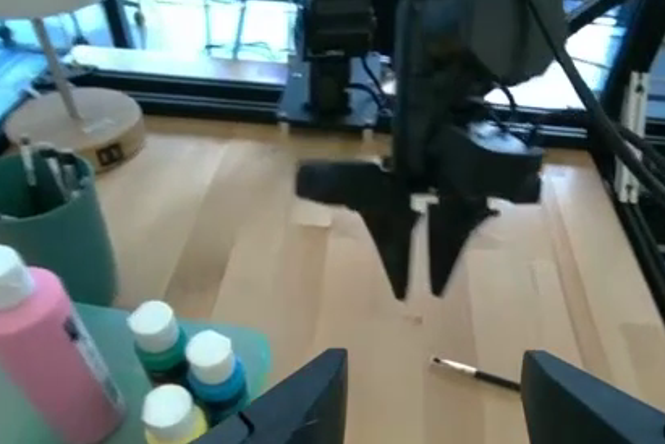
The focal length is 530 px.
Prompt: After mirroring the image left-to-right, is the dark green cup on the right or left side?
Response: Right.

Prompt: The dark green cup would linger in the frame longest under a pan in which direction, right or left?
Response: Left.

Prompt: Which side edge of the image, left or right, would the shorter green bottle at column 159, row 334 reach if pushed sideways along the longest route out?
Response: Right.

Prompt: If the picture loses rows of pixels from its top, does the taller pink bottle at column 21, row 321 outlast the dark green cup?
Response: Yes.

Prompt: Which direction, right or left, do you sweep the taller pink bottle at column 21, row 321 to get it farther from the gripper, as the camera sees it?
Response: Left.

